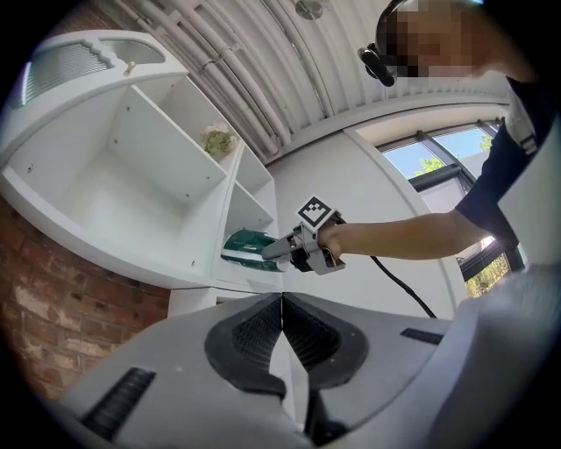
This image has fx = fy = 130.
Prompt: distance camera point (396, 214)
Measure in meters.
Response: It's about 0.667 meters away.

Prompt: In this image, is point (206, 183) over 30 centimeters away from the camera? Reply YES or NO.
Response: YES

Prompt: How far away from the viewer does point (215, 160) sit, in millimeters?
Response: It's about 525 millimeters away.

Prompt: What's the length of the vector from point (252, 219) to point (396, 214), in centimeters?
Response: That's roughly 85.5 centimeters.

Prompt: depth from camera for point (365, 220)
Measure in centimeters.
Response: I'd say 75.6 centimeters.

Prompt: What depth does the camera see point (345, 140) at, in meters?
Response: I'd estimate 1.195 meters.

